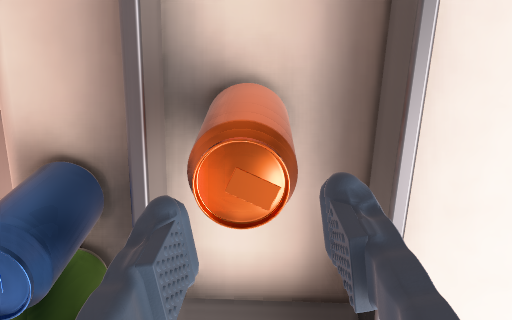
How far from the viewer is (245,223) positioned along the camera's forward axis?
0.790 feet

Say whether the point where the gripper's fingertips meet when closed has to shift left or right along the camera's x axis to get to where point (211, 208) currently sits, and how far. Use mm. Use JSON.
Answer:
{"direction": "left", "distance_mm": 22}

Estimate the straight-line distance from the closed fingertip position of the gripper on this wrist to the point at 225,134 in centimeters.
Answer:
6.7

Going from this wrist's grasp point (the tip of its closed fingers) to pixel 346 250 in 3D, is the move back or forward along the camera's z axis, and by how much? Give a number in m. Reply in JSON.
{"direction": "back", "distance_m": 0.038}

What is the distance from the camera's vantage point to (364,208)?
0.153 meters

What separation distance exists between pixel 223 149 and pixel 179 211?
0.220 feet

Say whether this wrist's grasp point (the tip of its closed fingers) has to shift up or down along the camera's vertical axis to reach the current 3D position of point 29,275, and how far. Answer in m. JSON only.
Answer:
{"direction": "down", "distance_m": 0.035}

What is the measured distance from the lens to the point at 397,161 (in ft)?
0.950

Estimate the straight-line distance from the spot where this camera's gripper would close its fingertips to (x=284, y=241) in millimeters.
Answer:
206

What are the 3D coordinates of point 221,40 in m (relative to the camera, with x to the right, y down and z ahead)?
(-0.023, -0.079, 0.324)

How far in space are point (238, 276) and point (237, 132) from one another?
0.624ft

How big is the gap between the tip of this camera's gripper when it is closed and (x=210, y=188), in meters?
0.064

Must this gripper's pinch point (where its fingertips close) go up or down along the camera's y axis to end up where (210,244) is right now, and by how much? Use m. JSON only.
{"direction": "down", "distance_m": 0.041}

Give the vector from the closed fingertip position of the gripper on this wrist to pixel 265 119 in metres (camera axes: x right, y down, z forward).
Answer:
(0.004, -0.045, 0.071)

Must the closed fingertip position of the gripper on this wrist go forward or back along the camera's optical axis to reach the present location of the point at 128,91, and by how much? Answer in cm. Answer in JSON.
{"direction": "forward", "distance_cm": 10.1}

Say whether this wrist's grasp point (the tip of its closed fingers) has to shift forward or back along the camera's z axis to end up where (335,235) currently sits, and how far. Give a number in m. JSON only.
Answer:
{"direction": "back", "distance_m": 0.020}

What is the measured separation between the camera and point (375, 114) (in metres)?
0.340

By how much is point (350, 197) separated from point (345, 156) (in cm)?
19.9

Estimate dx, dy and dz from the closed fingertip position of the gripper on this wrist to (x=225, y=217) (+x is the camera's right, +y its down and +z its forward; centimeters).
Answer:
(-1.6, 0.4, 6.4)

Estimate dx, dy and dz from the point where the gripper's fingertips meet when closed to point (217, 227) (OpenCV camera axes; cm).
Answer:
(-3.0, 2.7, 19.7)
